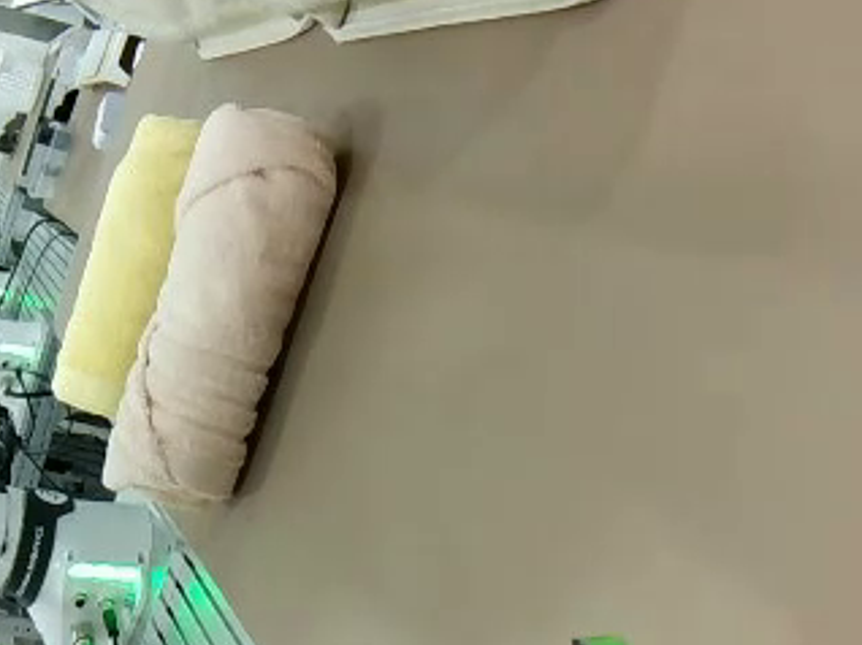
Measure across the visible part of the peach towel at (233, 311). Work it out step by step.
Physical span ≈ 7.0 cm
Opposite edges: (162, 290), (289, 328)
Span in pixels = √((289 − 162)² + (328 − 290)²) = 133 px
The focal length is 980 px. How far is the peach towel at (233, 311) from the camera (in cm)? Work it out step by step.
Distance = focal length × physical span / span in pixels = 980 × 7.0 / 133 = 51.6 cm
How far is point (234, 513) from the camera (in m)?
0.530
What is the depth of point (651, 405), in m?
0.280
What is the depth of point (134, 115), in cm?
106.4
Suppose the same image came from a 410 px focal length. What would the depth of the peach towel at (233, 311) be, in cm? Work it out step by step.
Distance = focal length × physical span / span in pixels = 410 × 7.0 / 133 = 21.6 cm
